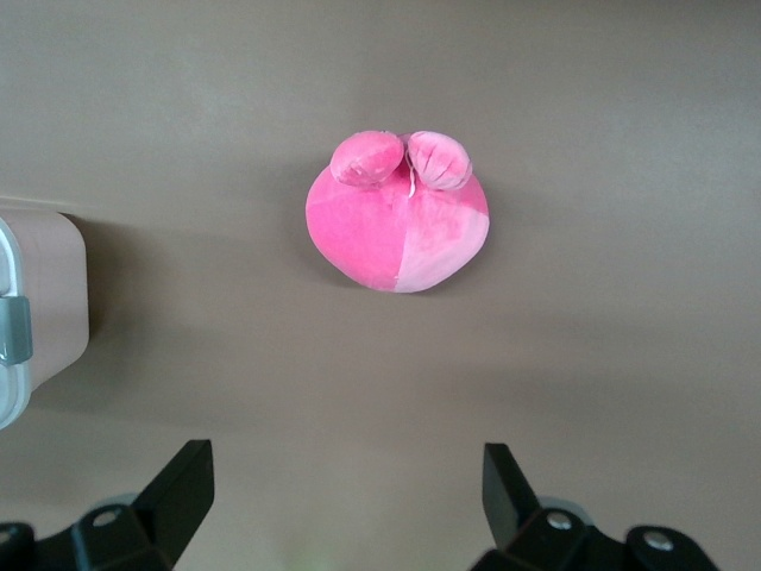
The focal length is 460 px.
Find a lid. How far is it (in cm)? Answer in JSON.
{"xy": [14, 306], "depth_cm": 41.2}
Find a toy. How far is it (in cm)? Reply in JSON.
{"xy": [397, 211], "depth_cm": 39.3}
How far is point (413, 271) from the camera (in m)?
0.432
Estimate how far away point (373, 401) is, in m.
0.591
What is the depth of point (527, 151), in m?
0.521
